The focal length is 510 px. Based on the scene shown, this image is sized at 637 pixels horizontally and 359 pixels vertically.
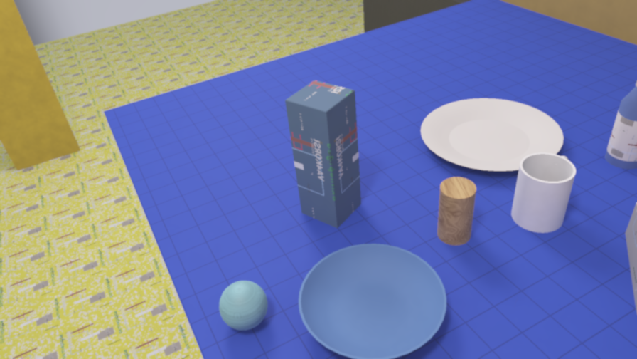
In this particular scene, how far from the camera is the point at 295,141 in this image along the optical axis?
71.8 centimetres

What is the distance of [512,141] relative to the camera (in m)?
0.901

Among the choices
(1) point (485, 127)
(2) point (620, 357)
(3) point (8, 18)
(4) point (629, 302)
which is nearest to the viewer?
(2) point (620, 357)

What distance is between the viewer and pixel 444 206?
0.688 metres

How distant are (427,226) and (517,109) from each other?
0.359 m

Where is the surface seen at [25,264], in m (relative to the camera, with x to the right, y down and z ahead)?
(-1.235, 0.359, 2.148)

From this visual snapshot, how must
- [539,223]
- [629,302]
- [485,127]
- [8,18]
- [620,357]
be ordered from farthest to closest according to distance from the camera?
[8,18] > [485,127] > [539,223] > [629,302] > [620,357]

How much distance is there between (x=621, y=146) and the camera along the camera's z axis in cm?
80.2

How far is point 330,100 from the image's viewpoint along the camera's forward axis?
670 millimetres

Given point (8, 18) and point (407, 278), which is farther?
point (8, 18)

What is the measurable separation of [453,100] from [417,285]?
1.689ft

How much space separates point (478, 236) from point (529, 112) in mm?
342

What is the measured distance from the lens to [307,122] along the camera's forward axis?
0.681 m

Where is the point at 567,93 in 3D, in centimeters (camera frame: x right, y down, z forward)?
(50.1, -17.2, 102.3)

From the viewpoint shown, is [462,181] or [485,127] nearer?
[462,181]

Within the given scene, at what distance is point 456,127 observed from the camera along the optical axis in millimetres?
956

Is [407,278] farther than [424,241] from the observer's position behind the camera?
No

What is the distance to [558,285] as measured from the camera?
0.645 meters

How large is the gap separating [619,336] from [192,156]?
73.5 centimetres

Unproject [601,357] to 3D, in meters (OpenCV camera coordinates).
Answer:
(0.313, 0.197, 0.562)

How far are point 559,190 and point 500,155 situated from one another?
20.2 cm

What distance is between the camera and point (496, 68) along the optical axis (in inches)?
44.85

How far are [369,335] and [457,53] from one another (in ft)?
2.720
